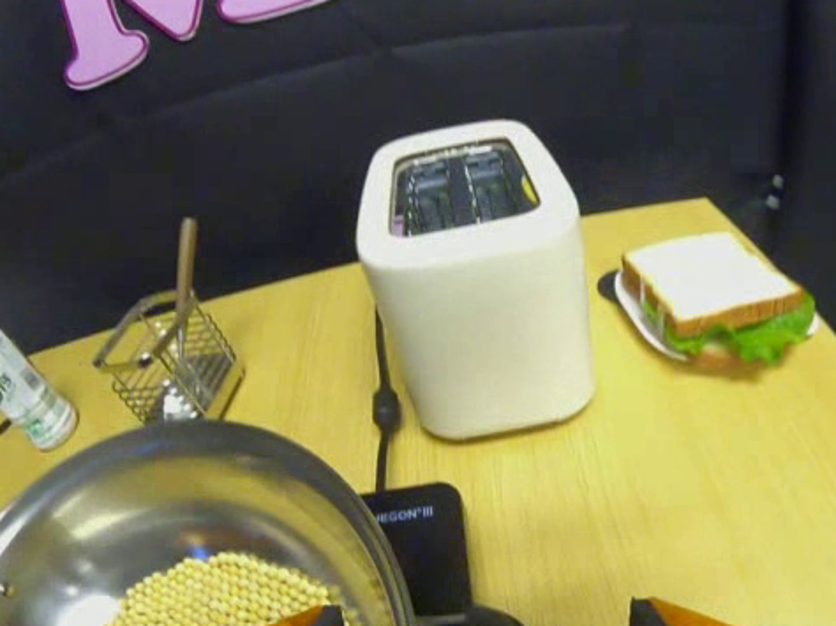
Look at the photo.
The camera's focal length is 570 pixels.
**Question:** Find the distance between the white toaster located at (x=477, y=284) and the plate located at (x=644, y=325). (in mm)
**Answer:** The white toaster and the plate are 182mm apart.

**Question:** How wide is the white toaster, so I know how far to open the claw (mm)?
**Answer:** A gripper closing on the white toaster needs an opening of about 117mm.

